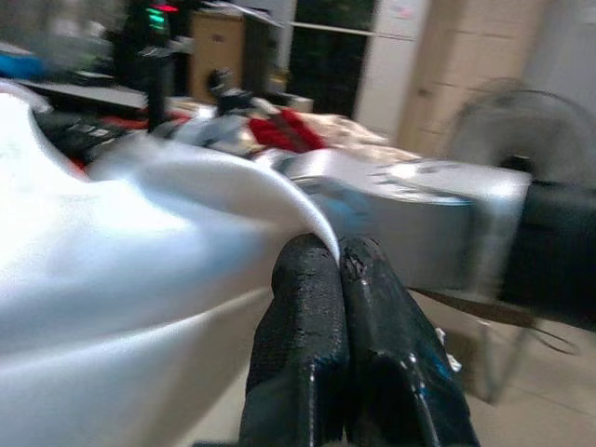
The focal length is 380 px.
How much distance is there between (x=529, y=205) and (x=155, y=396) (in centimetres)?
14.4

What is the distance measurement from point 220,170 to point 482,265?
0.374 feet

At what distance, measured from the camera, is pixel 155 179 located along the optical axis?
0.097 meters

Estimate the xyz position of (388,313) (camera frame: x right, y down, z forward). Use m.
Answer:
(0.016, 0.014, 0.064)

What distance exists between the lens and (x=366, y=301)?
67 mm

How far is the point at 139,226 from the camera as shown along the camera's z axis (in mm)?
91

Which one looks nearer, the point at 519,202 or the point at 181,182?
the point at 181,182

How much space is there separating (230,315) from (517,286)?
0.396 feet

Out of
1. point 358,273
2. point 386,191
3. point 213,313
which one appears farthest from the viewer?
point 386,191

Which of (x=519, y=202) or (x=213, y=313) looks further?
(x=519, y=202)

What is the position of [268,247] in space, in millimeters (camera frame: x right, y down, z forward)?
(-7, 4, 91)

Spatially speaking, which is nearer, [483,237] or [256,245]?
[256,245]

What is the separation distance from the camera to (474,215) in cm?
14.1

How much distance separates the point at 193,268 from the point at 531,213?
12.9cm

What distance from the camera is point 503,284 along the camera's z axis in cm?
15.2

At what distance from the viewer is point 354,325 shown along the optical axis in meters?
0.064

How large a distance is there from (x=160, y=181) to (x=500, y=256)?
12.9 centimetres

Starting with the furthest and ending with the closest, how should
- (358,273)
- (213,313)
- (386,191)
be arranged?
(386,191) > (213,313) > (358,273)

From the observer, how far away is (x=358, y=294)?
0.068m

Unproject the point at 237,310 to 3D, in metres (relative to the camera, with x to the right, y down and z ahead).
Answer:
(-0.015, 0.020, 0.095)

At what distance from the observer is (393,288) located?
6.9cm

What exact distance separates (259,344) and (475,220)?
0.111 metres

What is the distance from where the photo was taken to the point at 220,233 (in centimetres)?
9.2
